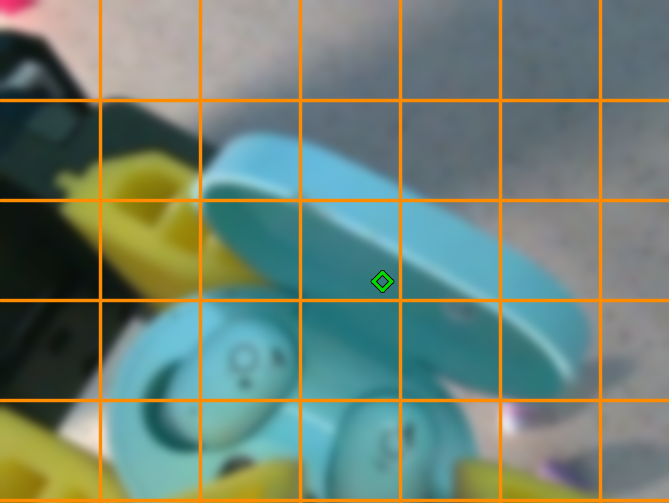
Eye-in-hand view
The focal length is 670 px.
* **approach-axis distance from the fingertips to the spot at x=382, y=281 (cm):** 2
